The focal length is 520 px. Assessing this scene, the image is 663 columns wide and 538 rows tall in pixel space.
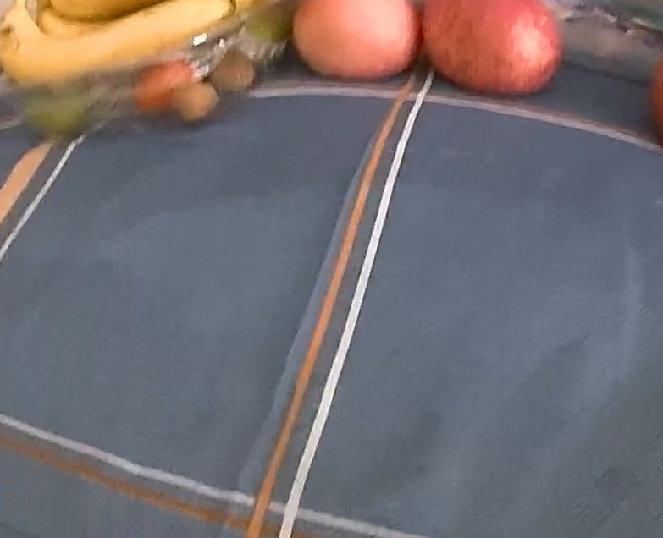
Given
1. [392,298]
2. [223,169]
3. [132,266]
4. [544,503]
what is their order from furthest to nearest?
1. [223,169]
2. [132,266]
3. [392,298]
4. [544,503]

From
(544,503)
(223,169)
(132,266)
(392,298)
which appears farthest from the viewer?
(223,169)

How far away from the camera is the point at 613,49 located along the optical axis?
11.17 inches

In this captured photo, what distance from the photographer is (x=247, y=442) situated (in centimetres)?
15.4

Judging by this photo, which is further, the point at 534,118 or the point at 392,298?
the point at 534,118

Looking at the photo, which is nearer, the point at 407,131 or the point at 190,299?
the point at 190,299

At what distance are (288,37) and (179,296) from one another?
0.602ft

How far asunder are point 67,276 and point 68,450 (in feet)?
0.285

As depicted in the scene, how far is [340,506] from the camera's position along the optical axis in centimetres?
13.8

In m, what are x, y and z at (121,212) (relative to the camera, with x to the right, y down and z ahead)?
(-0.099, -0.032, 0.236)

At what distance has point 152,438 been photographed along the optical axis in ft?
0.520

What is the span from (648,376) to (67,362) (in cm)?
21.5

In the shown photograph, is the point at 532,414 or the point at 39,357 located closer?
the point at 532,414

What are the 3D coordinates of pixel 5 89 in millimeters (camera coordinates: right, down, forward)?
(-200, -131, 274)

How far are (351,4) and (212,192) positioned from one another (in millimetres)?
131

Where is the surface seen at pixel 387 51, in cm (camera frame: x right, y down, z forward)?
(3.0, -12.3, 27.1)

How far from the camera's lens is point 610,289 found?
17.6cm

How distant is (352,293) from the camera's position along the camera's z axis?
0.612 ft

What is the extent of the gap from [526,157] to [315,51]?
129 mm

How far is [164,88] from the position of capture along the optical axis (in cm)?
26.8

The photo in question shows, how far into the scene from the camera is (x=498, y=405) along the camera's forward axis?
15.3cm

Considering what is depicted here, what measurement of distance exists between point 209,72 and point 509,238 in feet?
0.571

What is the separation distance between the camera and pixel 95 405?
17.0cm
